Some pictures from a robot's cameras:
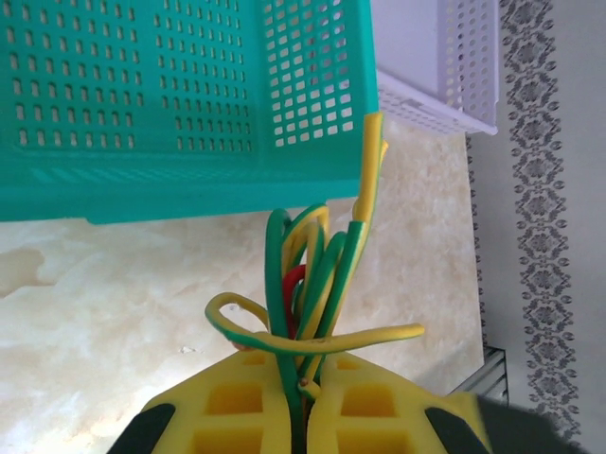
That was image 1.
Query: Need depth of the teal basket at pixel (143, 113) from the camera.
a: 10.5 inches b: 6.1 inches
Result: a
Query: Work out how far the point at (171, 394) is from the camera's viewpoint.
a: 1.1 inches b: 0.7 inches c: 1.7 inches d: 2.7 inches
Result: d
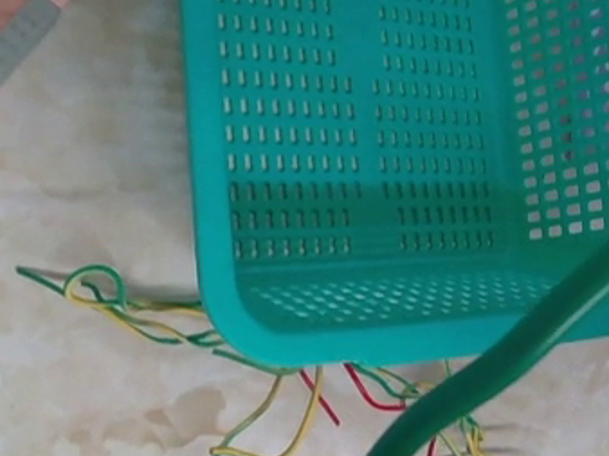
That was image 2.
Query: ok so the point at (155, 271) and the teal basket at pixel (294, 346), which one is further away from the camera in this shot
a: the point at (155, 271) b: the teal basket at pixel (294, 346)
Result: a
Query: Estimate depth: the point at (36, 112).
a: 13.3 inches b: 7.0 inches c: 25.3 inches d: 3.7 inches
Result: a
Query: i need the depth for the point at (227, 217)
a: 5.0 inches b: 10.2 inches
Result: b
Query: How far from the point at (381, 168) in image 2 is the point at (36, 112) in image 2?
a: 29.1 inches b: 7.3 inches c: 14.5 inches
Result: b
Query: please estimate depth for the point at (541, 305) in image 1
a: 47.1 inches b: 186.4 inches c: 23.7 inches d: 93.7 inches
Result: c
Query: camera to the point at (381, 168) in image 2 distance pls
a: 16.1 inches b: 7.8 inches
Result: a
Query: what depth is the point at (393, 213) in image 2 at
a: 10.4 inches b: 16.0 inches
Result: b
